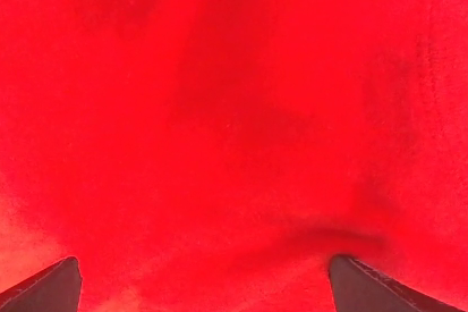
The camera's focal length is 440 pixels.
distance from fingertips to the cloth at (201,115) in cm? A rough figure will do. 5
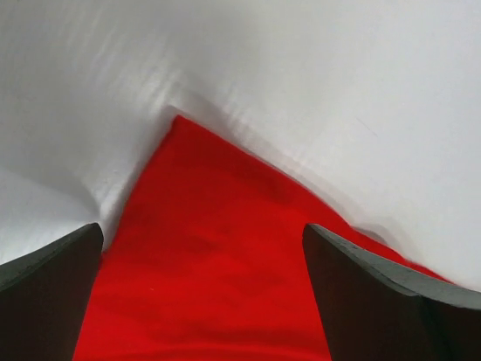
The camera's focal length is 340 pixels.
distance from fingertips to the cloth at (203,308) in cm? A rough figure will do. 6
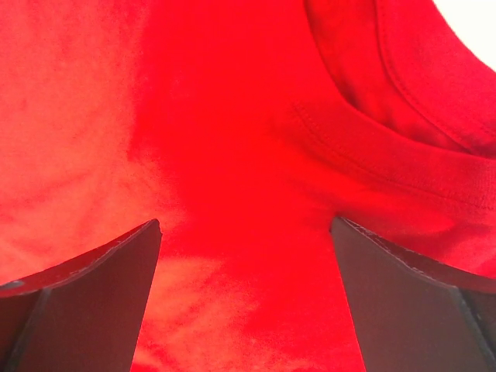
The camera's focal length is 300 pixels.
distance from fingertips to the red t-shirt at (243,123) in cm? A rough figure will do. 5
